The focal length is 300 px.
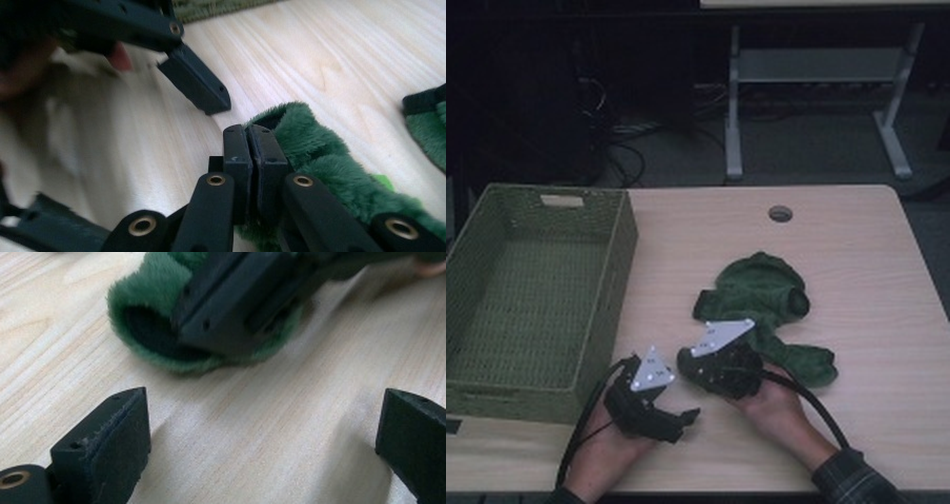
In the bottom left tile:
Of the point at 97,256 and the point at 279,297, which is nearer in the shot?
the point at 279,297

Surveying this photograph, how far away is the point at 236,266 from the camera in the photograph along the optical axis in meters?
0.08

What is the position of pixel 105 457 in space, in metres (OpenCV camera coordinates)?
(-0.025, 0.017, 0.063)

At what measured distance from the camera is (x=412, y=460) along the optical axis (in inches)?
2.94

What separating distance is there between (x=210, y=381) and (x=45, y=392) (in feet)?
0.21

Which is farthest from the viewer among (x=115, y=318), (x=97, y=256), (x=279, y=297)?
(x=97, y=256)

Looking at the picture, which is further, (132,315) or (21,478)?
(132,315)

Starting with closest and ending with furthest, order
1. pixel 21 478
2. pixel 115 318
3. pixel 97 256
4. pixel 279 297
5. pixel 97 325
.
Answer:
pixel 21 478, pixel 279 297, pixel 115 318, pixel 97 325, pixel 97 256

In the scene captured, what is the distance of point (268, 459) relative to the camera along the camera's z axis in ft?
0.33

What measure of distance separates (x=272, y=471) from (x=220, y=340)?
0.05 metres

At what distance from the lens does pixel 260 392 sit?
0.11 m

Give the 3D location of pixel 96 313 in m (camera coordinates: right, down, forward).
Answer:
(-0.056, -0.029, 0.136)

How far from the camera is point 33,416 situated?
112 millimetres

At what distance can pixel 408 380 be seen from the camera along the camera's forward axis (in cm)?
11.3

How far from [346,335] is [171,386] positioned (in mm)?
76

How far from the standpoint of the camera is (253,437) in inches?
4.11

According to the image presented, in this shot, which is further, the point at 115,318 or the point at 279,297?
the point at 115,318

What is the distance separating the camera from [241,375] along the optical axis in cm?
11.7

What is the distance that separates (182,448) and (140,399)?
27mm

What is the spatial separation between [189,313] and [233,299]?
0.63 inches

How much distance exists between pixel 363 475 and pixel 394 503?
0.47 inches

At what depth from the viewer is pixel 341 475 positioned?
9.6cm

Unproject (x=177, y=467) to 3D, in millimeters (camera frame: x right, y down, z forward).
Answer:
(-15, 30, 100)
